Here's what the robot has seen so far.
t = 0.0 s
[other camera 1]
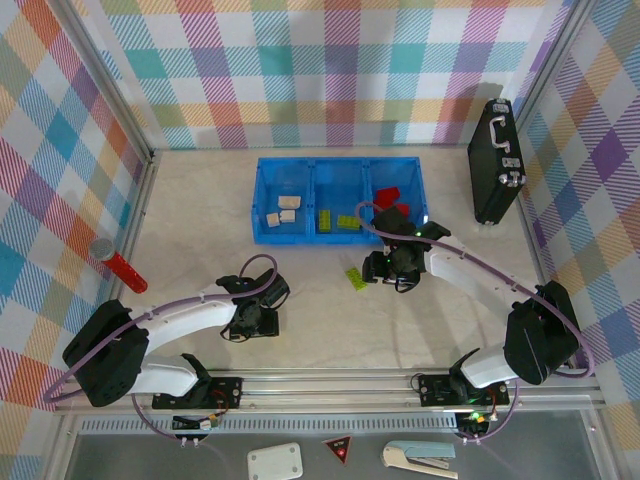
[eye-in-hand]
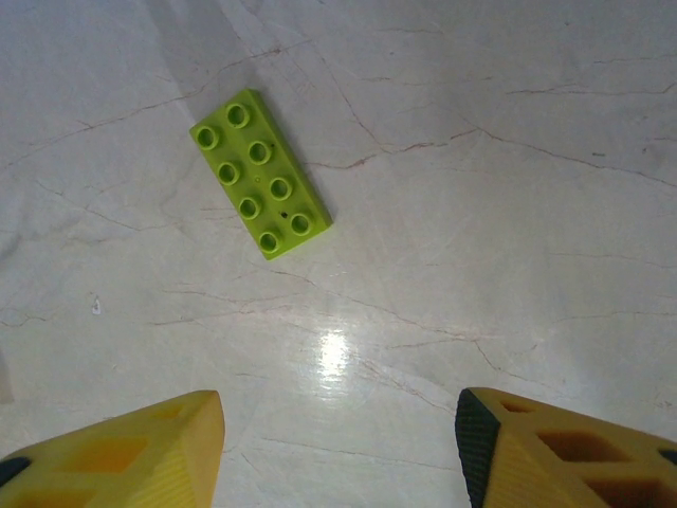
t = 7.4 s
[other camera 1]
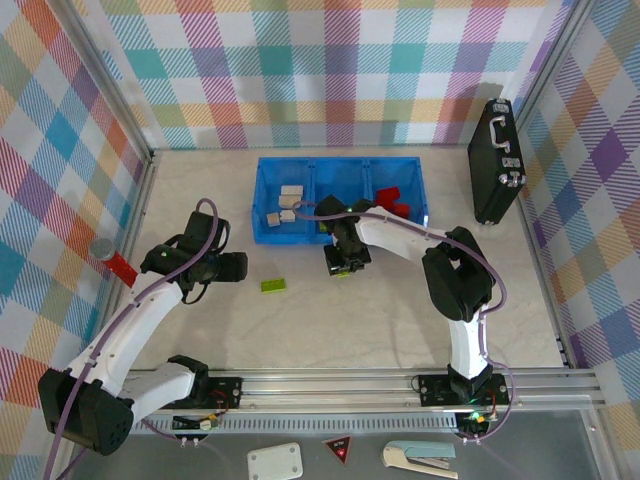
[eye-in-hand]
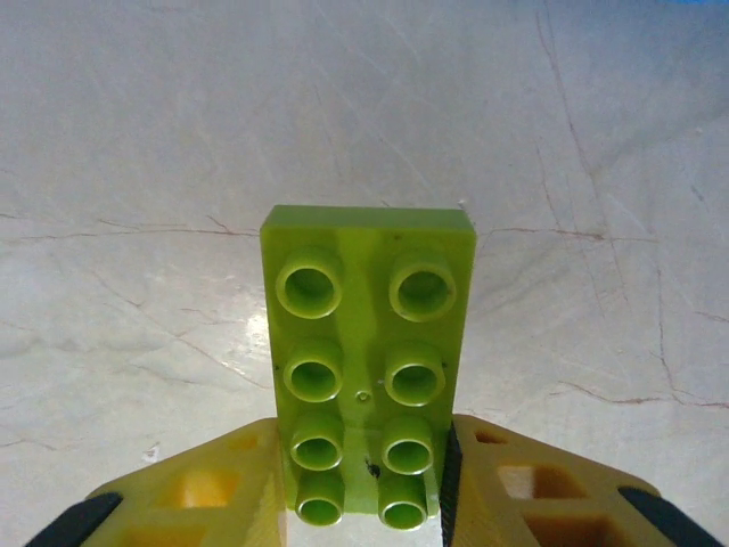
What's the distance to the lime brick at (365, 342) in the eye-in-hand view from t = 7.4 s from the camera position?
0.077m.
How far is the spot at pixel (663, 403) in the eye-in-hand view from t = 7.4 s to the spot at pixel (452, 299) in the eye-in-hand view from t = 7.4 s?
0.101m.
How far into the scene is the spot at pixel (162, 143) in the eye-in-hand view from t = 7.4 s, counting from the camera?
0.114m.
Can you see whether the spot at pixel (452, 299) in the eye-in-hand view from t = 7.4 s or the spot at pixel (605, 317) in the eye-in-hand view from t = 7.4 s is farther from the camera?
The spot at pixel (605, 317) in the eye-in-hand view from t = 7.4 s.
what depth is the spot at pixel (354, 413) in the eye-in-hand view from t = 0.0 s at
0.201m.
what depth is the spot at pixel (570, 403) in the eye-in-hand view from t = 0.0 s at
0.175m.
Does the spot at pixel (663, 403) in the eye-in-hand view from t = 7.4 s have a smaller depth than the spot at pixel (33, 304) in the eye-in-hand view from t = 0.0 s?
Yes.
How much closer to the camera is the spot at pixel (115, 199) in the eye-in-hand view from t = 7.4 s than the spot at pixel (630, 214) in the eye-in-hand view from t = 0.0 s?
0.028m.
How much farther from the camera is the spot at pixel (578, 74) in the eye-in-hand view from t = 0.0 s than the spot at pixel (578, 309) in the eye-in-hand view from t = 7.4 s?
0.021m.
